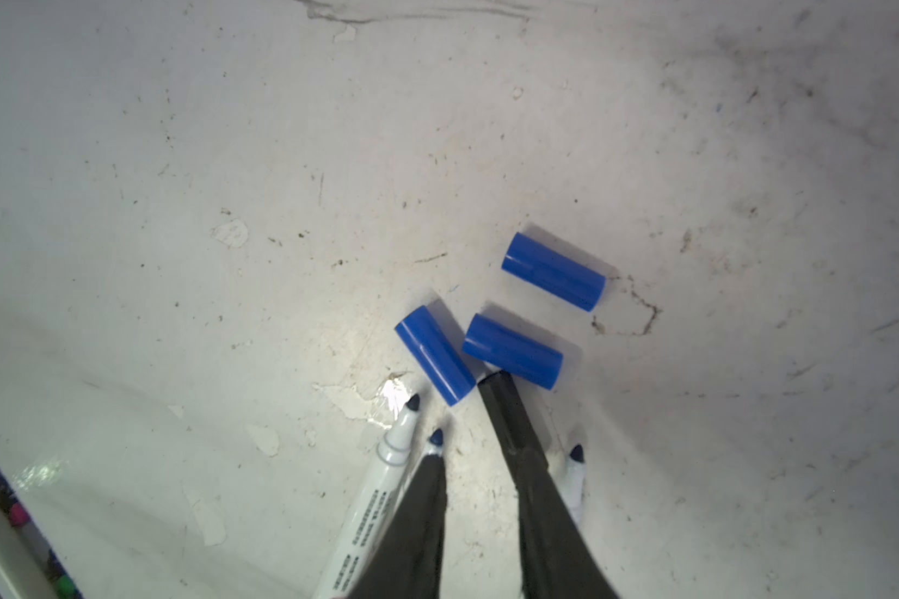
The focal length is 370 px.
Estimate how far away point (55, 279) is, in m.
0.179
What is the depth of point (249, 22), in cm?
16.0
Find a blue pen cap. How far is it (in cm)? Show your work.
Location: (418, 330)
Edges: (408, 315), (465, 396)
Size in pixels = sqrt((465 - 408)^2 + (396 - 315)^2) = 99 px
Physical size ≈ 3.4 cm
Distance = focal length * physical size / size in pixels = 370 * 3.4 / 99 = 12.7 cm
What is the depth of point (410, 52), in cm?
14.6
